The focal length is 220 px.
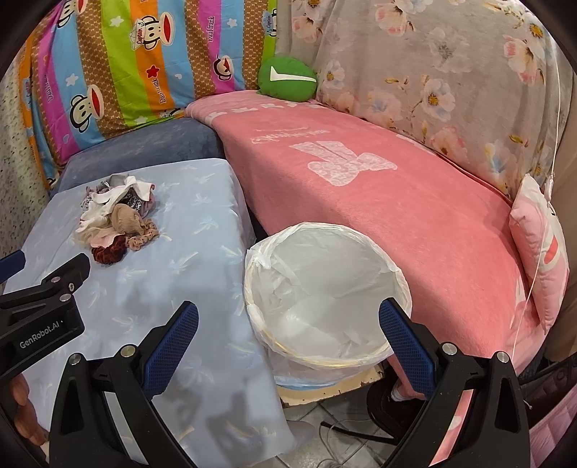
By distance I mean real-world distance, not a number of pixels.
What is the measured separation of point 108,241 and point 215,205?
23.0 centimetres

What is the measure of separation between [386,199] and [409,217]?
64mm

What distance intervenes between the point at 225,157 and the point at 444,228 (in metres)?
0.830

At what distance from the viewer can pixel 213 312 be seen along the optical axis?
274 millimetres

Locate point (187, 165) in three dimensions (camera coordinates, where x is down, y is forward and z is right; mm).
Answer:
(-213, 546, -284)

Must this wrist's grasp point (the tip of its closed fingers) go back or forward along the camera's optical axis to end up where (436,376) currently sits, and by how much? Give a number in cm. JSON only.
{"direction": "back", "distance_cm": 7.2}

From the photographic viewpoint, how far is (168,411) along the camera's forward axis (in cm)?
17.1

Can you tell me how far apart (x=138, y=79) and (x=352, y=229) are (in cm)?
111.0

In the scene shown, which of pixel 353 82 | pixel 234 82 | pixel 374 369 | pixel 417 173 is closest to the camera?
pixel 374 369

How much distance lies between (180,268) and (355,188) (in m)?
0.371

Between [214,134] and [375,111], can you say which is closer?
[214,134]

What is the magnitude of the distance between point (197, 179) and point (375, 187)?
0.422 metres

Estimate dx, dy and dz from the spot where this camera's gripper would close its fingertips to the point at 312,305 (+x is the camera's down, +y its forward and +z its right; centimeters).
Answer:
(11.6, 39.0, 5.2)

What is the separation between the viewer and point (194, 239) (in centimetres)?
36.1

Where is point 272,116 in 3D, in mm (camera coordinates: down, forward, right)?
(-499, 784, -72)

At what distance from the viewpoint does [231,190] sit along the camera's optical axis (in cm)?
48.2

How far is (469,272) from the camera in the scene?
0.314 metres

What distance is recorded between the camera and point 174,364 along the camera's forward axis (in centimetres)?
7.8

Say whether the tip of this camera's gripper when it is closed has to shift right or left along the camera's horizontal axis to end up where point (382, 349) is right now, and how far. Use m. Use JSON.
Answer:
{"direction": "right", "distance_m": 0.114}

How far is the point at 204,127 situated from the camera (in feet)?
2.624

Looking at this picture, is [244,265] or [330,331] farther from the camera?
[330,331]

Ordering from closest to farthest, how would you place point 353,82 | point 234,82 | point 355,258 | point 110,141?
point 355,258, point 110,141, point 353,82, point 234,82

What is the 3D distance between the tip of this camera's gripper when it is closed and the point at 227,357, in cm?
16.4

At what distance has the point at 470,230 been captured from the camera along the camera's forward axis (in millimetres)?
395

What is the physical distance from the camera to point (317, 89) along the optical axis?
108.7 cm

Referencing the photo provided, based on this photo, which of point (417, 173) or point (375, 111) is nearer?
point (417, 173)

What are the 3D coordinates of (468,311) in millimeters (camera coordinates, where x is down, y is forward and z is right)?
(112, 262, 288)
